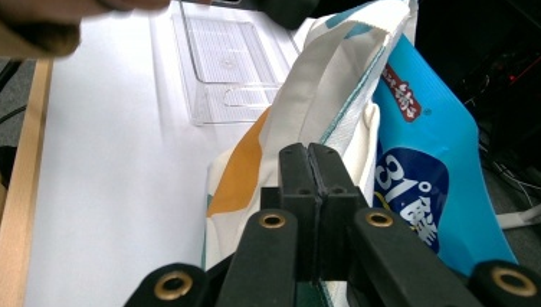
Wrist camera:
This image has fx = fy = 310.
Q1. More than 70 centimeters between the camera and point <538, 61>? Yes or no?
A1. yes

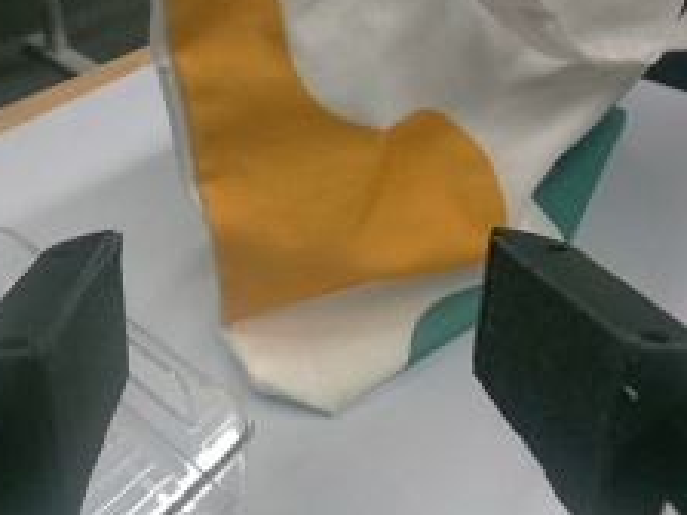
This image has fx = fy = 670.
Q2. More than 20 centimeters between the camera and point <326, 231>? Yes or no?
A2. yes

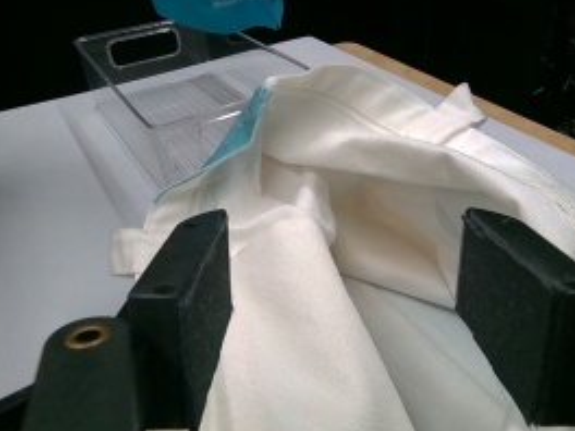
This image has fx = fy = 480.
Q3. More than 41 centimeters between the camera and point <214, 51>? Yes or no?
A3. yes

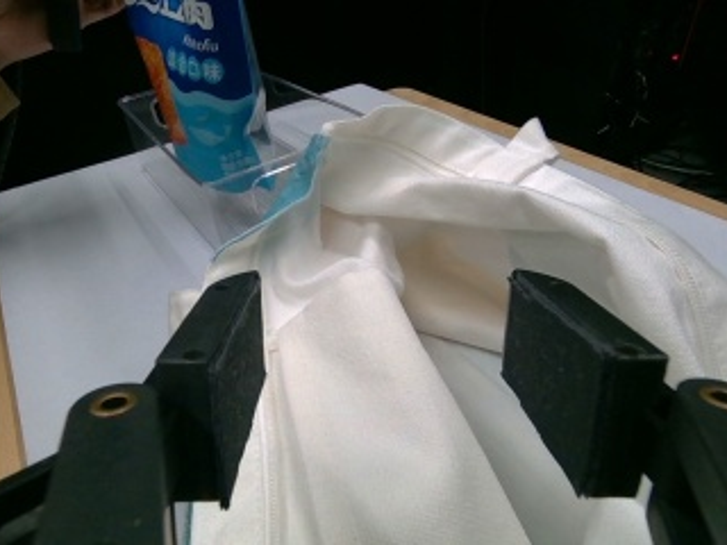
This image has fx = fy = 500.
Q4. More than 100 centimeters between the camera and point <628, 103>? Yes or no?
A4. yes

